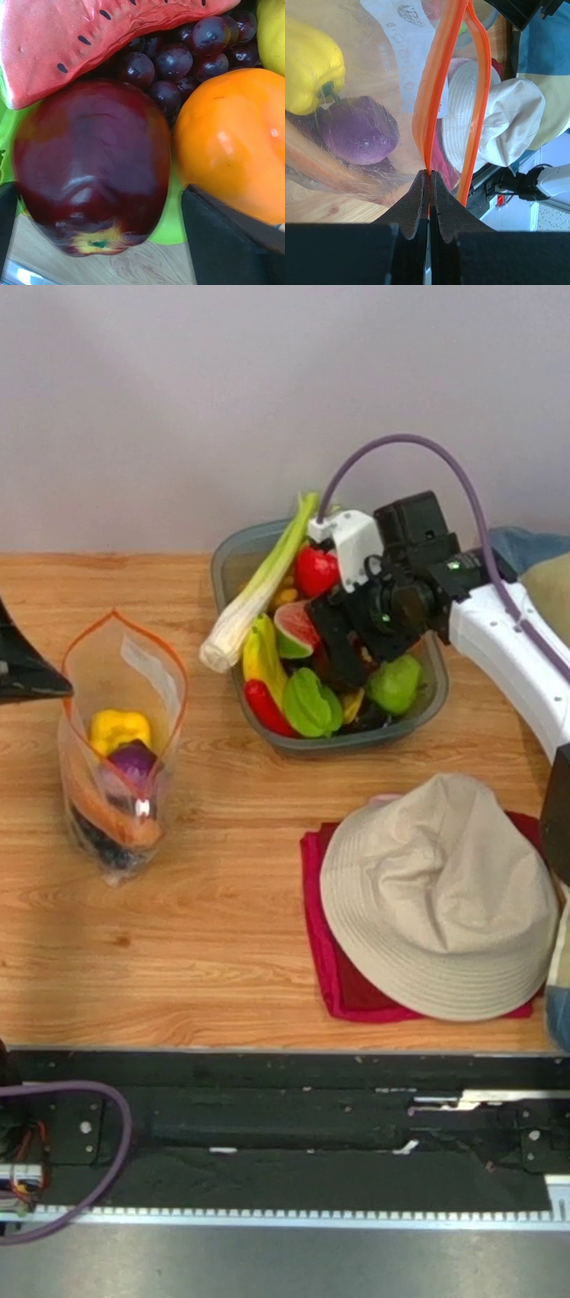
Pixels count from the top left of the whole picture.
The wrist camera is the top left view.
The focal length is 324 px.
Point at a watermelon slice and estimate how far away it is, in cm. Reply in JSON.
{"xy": [98, 26], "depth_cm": 14.5}
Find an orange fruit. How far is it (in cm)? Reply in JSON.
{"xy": [256, 142], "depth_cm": 14.0}
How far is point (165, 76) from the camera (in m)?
0.184
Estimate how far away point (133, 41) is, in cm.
17.4
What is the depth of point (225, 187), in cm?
14.5
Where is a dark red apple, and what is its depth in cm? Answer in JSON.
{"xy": [94, 170], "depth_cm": 11.5}
